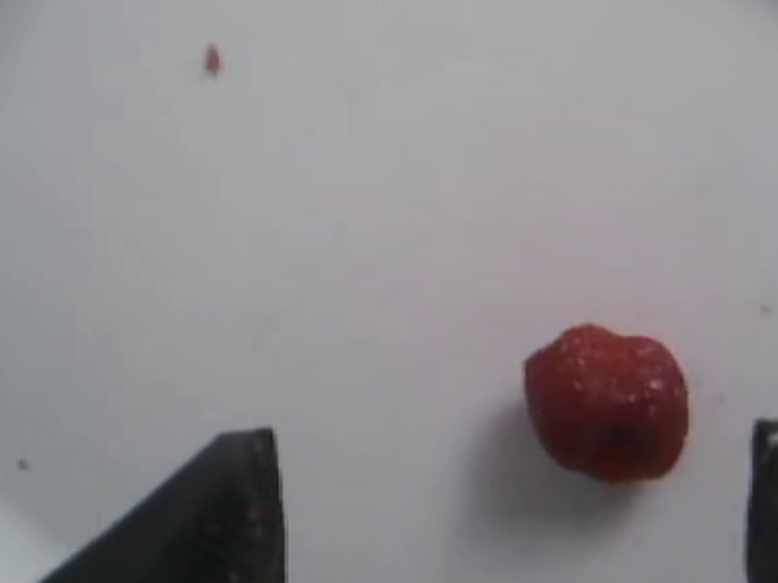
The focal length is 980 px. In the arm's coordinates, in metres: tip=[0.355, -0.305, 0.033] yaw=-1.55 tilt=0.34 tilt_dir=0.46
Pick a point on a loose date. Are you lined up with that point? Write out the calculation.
Loose date: at (607, 402)
Spot straight below the gripper: (539, 438)
Gap right in the picture ≈ 0.010 m
Gap up in the picture ≈ 0.006 m
Picture right, in the arm's axes = (cos(yaw), sin(yaw)) = (cos(-1.55), sin(-1.55)) = (0.021, -1.000)
Picture up, in the arm's axes = (-sin(yaw), cos(yaw)) = (1.000, 0.021)
Move = gap right × picture right + gap up × picture up = 0.010 × (0.021, -1.000) + 0.006 × (1.000, 0.021) = (0.006, -0.010) m
Goal = tip + move = (0.355, -0.305) + (0.006, -0.010) = (0.361, -0.315) m
Distance to move = √(0.006² + (-0.010)²) = 0.012 m
Lined up (within 0.02 m)? 0.012 < 0.02, so yes
